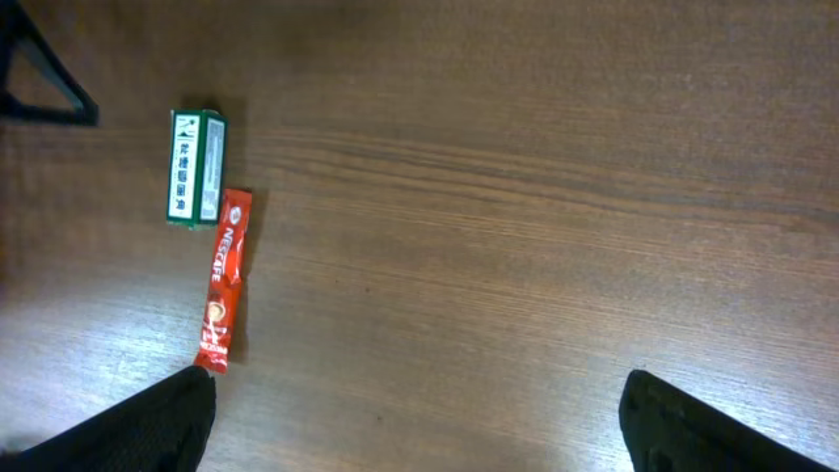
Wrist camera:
(1) Does the green box surpass 7 cm in width?
Solution: Nope
(2) What's your best estimate of how long the green box is? Reply in plain English.
Solution: 9.3 cm end to end.
